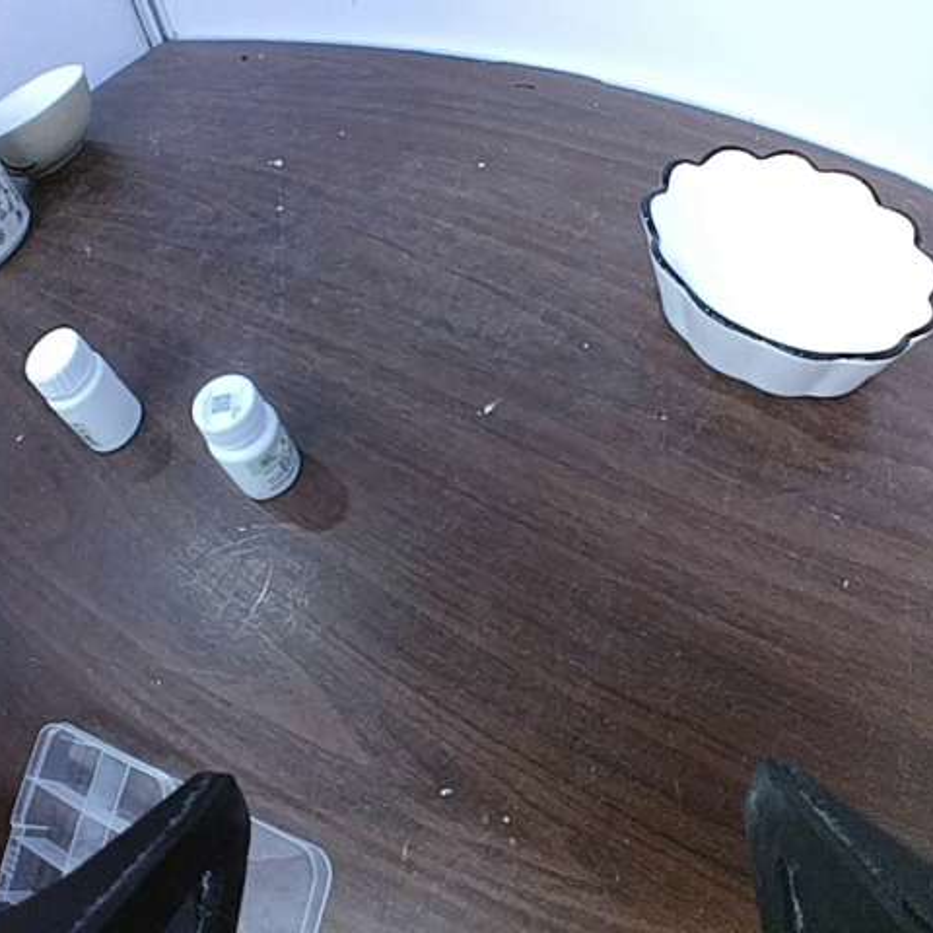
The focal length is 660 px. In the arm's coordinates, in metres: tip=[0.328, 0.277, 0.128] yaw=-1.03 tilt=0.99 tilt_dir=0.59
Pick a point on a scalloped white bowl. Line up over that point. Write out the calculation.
Scalloped white bowl: at (797, 282)
Going straight down, the gripper lands at: (526, 828)
Error right in the image ≈ 0.142 m
Error up in the image ≈ 0.221 m
Image right, in the arm's axes = (cos(yaw), sin(yaw)) = (cos(-1.03), sin(-1.03)) = (0.515, -0.857)
Image up, in the arm's axes = (-sin(yaw), cos(yaw)) = (0.857, 0.515)
Move = error right · image right + error up · image up = 0.142 · (0.515, -0.857) + 0.221 · (0.857, 0.515) = (0.263, -0.008) m
New position = tip + move = (0.328, 0.277) + (0.263, -0.008) = (0.591, 0.269) m
Length of the move = √(0.263² + (-0.008)²) = 0.263 m
Lined up already (within 0.02 m)? 0.263 ≥ 0.02, so no
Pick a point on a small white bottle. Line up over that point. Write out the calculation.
Small white bottle: at (69, 370)
Going straight down, the gripper lands at: (526, 828)
Error right in the image ≈ -0.181 m
Error up in the image ≈ 0.160 m
Image right, in the arm's axes = (cos(yaw), sin(yaw)) = (cos(-1.03), sin(-1.03)) = (0.515, -0.857)
Image up, in the arm's axes = (-sin(yaw), cos(yaw)) = (0.857, 0.515)
Move = error right · image right + error up · image up = -0.181 · (0.515, -0.857) + 0.160 · (0.857, 0.515) = (0.044, 0.238) m
New position = tip + move = (0.328, 0.277) + (0.044, 0.238) = (0.372, 0.515) m
Length of the move = √(0.044² + 0.238²) = 0.242 m
Lined up already (within 0.02 m)? 0.242 ≥ 0.02, so no
